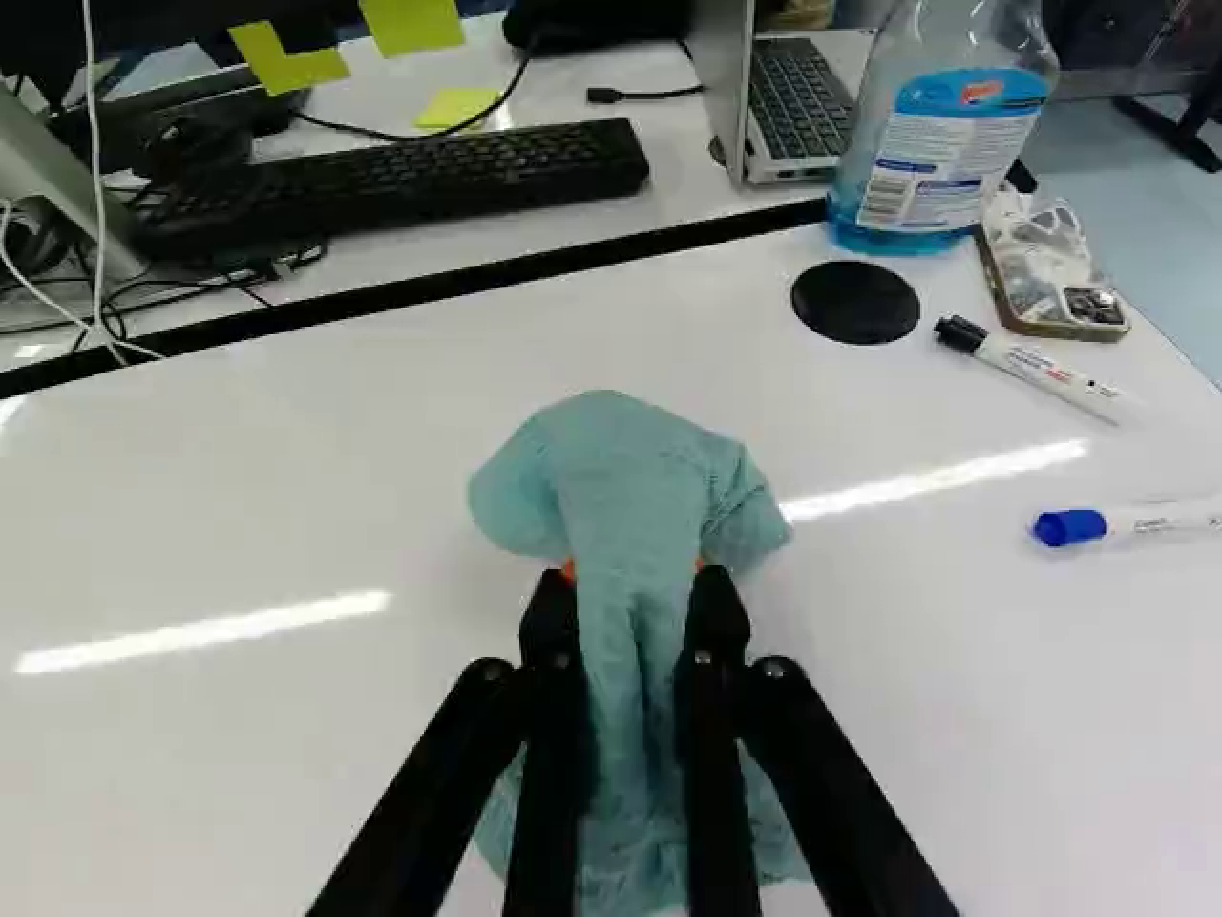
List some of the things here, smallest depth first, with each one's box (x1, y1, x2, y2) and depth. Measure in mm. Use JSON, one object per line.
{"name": "clear plastic bottle", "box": [829, 0, 1060, 254], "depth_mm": 258}
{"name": "black round disc", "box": [790, 262, 920, 346], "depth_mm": 327}
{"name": "yellow sticky note", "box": [229, 21, 349, 96], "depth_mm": 370}
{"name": "black keyboard", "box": [137, 118, 649, 260], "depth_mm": 379}
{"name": "black keyboard", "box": [750, 38, 853, 159], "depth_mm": 428}
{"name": "silver laptop", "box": [689, 0, 855, 183], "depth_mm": 429}
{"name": "yellow sticky note", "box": [416, 88, 498, 130], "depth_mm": 500}

